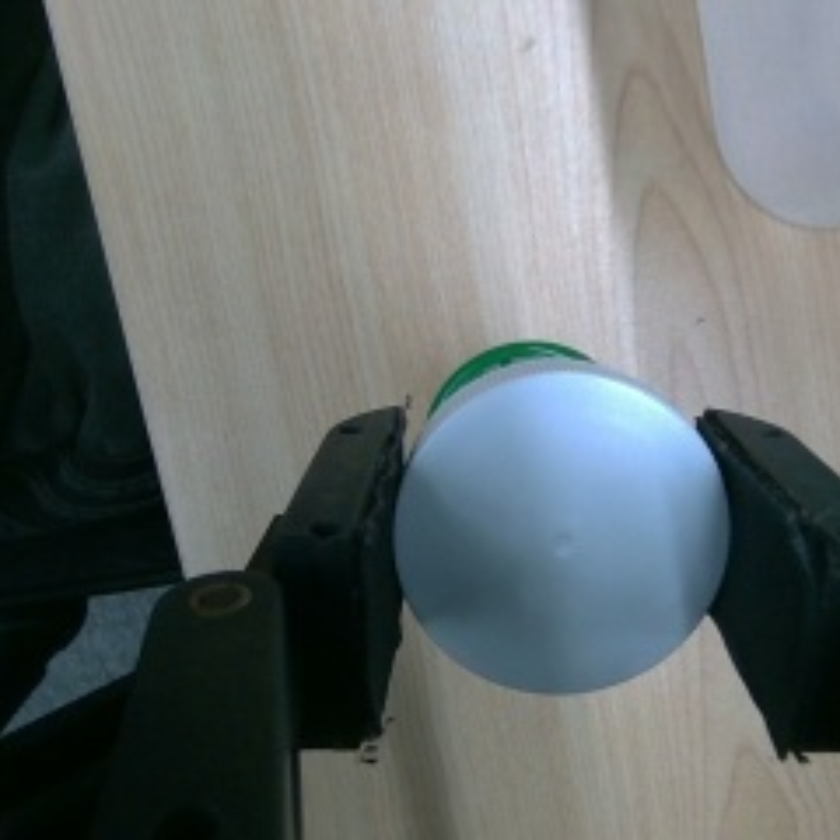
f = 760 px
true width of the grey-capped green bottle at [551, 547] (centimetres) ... 4
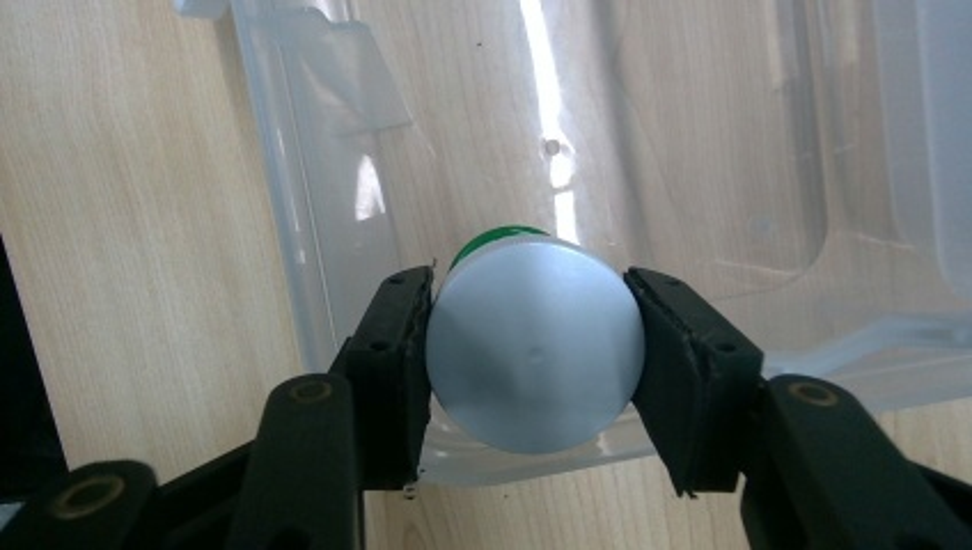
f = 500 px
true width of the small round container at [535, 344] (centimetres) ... 4
